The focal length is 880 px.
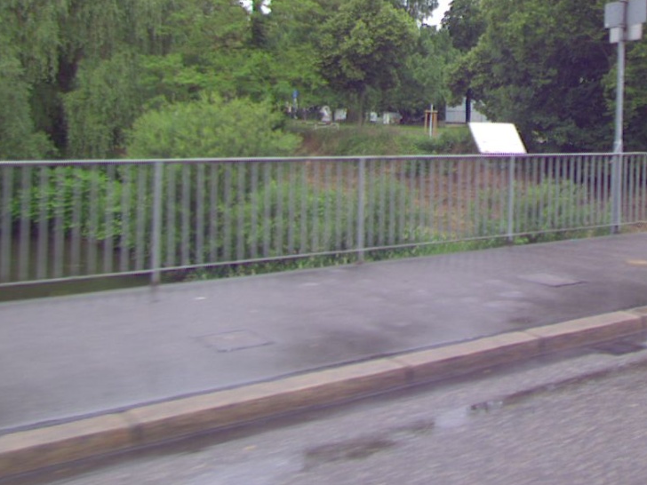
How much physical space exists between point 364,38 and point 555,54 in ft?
42.6

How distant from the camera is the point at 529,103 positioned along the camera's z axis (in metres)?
37.5

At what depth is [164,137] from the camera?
32.6 m

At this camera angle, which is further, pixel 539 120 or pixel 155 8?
pixel 155 8

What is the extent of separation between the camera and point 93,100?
50.1m

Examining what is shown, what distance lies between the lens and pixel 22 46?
4877cm

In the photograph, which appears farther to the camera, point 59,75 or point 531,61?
point 59,75

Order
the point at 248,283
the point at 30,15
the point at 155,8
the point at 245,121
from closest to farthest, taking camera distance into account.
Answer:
the point at 248,283
the point at 245,121
the point at 30,15
the point at 155,8

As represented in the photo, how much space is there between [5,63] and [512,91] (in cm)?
2387

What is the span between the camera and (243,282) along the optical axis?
29247 millimetres

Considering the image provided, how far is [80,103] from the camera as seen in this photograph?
50211 millimetres

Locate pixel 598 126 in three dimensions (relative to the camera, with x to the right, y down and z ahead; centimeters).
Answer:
(1233, -493, 3821)

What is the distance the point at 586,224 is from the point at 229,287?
20483 millimetres

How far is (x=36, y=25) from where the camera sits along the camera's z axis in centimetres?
4882

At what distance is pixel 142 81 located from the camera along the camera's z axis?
1992 inches

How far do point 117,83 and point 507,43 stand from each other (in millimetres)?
22858

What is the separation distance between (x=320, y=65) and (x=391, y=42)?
4.33 metres

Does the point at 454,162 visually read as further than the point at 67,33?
No

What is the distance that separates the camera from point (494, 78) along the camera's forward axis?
4222cm

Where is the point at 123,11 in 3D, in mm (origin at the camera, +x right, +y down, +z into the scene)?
(-11394, -12839, 51747)

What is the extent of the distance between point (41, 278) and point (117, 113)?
45.4 m

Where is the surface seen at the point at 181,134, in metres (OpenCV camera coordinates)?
(-5.17, -3.90, 33.57)

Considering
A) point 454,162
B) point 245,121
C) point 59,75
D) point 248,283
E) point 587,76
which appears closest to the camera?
point 454,162
